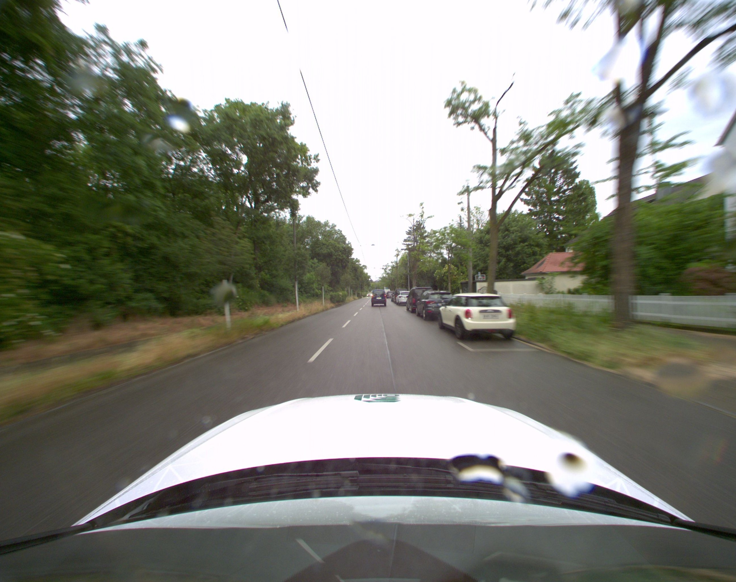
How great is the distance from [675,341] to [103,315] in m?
18.9

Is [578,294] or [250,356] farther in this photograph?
[578,294]

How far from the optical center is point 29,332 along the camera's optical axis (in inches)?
343

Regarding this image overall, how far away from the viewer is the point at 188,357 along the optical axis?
23.8 ft

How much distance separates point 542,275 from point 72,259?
29470 millimetres

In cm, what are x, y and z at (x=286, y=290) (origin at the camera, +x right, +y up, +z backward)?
(-1107, -15, -3527)

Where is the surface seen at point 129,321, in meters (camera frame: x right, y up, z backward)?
(-11.87, -1.54, -13.44)

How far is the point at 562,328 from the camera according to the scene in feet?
24.5

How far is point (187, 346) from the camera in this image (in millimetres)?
7433

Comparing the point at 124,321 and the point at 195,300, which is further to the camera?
the point at 195,300

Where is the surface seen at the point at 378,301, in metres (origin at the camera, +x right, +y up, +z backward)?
(0.57, -1.30, -28.98)

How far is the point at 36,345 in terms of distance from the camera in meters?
8.52

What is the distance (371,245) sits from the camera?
3342cm

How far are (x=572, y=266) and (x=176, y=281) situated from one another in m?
20.0

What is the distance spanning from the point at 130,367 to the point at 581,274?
15661 mm

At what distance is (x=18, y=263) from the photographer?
881 centimetres

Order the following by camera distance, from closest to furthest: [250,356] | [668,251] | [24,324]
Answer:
1. [250,356]
2. [24,324]
3. [668,251]

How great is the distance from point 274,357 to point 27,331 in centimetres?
843

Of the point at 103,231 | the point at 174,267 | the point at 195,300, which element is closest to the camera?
the point at 103,231

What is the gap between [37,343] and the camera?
28.5ft

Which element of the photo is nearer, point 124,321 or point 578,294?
point 578,294

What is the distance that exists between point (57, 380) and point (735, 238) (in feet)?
46.8

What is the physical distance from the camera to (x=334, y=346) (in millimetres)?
7640
